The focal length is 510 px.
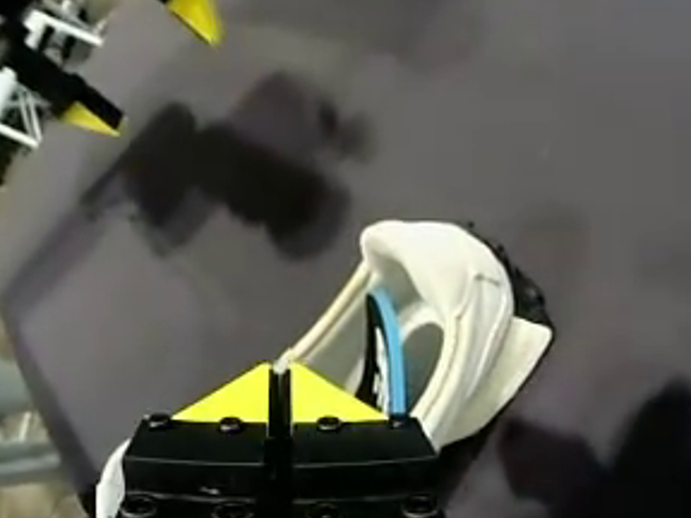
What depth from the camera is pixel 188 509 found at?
7.1 cm

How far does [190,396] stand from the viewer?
0.377 m

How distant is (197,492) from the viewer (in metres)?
0.073

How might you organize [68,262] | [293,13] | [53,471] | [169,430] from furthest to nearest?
[53,471] > [68,262] > [293,13] > [169,430]

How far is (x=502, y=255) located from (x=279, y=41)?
1.010 feet

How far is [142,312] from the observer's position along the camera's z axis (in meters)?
0.436

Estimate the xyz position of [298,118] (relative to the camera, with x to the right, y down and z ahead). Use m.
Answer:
(-0.038, -0.116, 0.408)

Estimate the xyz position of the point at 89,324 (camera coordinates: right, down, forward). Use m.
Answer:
(-0.260, 0.076, 0.473)

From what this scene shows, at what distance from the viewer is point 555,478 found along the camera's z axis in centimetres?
23.9

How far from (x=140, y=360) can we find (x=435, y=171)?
11.67 inches

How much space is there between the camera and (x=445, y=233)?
208 mm

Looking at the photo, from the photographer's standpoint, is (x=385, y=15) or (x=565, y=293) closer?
(x=565, y=293)

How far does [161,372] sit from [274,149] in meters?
0.213

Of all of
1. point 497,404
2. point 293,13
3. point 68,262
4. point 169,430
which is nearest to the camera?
point 169,430

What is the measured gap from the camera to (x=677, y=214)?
0.790 ft

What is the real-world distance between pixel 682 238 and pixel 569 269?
0.070 meters

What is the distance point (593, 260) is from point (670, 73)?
0.432 feet

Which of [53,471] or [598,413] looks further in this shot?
[53,471]

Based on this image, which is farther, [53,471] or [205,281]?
[53,471]

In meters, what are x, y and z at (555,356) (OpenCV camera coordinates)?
(0.116, 0.056, 0.260)

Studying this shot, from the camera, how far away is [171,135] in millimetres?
498

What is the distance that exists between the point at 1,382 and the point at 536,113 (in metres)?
1.639

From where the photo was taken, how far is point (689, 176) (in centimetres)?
24.0
